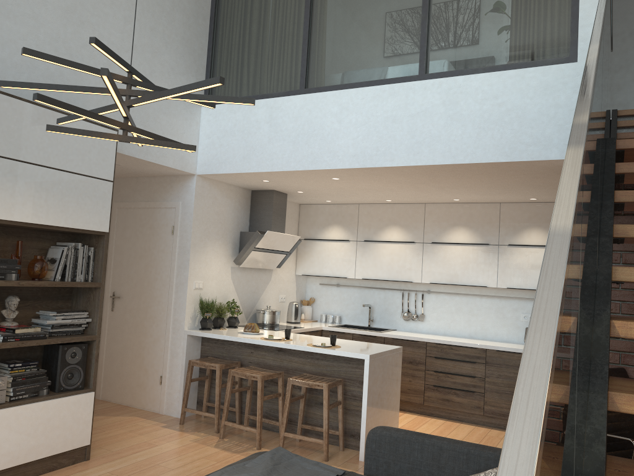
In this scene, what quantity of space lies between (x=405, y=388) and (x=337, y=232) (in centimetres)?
210

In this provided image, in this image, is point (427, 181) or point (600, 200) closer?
point (600, 200)

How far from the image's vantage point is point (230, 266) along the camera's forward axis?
238 inches

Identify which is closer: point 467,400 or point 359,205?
point 467,400

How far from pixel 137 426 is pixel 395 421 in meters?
2.35

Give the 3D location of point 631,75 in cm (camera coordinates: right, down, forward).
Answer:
(424, -219, 740)

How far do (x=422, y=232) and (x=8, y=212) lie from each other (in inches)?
174

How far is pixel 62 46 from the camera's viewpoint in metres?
4.17

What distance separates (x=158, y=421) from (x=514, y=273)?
3.97 m

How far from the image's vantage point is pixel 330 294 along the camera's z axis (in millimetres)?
7365

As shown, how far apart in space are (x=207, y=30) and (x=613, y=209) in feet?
14.8

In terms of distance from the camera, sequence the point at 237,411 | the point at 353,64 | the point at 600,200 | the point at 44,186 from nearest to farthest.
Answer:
the point at 600,200, the point at 44,186, the point at 353,64, the point at 237,411

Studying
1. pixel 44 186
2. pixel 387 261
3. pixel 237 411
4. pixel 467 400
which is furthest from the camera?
pixel 387 261

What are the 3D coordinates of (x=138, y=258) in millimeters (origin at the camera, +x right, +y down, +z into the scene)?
(-1878, 212, 5793)

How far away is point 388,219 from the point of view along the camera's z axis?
265 inches

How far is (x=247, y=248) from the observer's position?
5947 millimetres

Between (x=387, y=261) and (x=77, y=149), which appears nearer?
(x=77, y=149)

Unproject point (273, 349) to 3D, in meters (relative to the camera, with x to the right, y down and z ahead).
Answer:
(-0.41, 1.05, 5.17)

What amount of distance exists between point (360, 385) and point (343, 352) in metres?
0.37

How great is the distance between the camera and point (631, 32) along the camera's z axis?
7.45 metres

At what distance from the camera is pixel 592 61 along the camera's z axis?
1.27 metres

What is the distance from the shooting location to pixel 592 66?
1.24m

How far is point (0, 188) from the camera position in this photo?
3.42m
